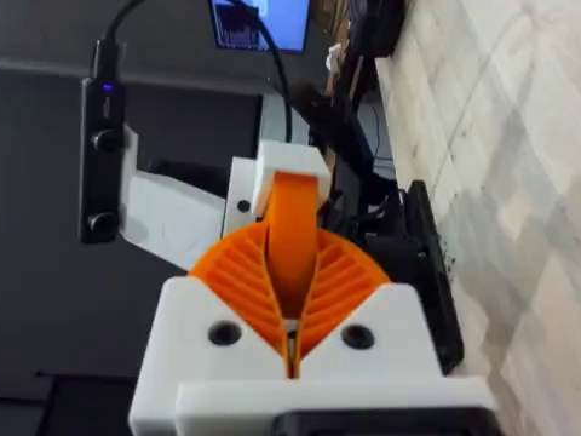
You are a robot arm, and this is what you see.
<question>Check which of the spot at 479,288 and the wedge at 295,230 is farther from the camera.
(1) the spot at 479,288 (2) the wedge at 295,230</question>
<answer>(1) the spot at 479,288</answer>
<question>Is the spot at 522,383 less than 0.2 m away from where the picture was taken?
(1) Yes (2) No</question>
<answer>(2) No</answer>
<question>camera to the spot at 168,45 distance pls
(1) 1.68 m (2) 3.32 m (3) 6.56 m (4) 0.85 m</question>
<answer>(2) 3.32 m</answer>
